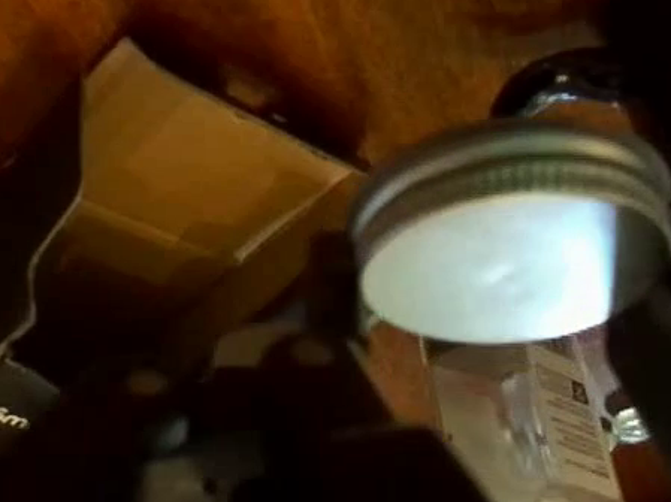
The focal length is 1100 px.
[request] Let me know whether the round silver metal lid near (x=510, y=226) exceeds 0.023m in width. Reply YES or NO.
[reply] YES.
[request] What depth does the camera see the round silver metal lid near (x=510, y=226) at, in metres?
[reply] Around 0.138m.
